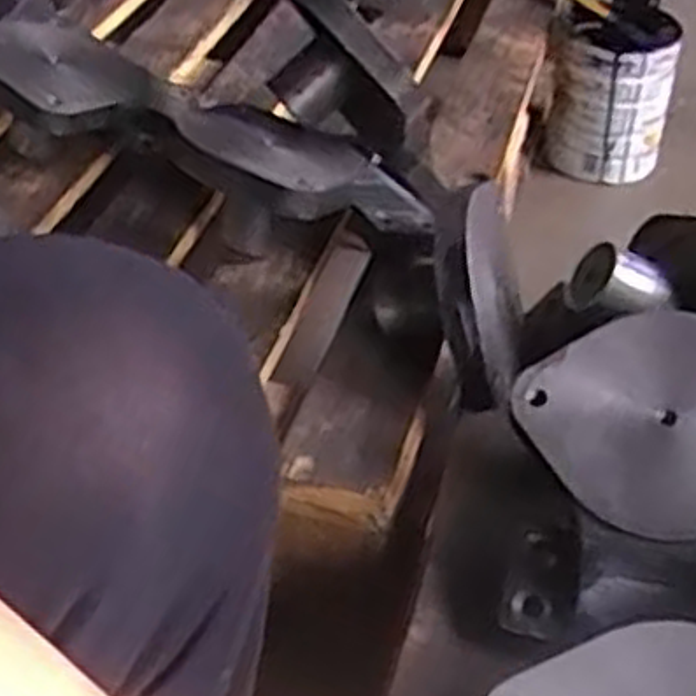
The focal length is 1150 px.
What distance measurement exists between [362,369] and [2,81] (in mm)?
374

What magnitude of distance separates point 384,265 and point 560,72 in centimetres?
54.3

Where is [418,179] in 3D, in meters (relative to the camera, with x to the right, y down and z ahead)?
(0.055, -0.131, 0.902)

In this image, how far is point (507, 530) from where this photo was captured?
654 mm

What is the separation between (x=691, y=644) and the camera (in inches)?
19.99

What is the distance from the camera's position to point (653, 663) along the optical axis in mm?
503

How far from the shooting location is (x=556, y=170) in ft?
4.16

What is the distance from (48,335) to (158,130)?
704 millimetres

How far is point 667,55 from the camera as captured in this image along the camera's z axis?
117.3cm

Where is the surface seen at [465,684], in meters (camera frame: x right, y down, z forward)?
(0.061, 0.175, 0.592)

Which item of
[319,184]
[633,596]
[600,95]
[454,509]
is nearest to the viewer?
[633,596]

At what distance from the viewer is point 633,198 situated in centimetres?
126.4

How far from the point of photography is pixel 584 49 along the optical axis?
1212 millimetres

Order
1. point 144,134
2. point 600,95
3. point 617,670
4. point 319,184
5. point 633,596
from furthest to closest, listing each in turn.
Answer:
point 600,95
point 144,134
point 319,184
point 633,596
point 617,670

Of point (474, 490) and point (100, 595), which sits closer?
point (100, 595)

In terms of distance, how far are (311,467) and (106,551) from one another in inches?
17.54

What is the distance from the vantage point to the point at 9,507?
9.71 inches

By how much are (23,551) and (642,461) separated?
0.43m

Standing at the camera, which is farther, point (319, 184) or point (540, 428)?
point (319, 184)

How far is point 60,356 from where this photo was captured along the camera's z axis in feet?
0.82

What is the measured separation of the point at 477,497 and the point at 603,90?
0.65m

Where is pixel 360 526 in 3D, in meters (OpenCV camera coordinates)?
(0.008, 0.109, 0.696)

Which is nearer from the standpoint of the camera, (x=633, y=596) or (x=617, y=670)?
(x=617, y=670)
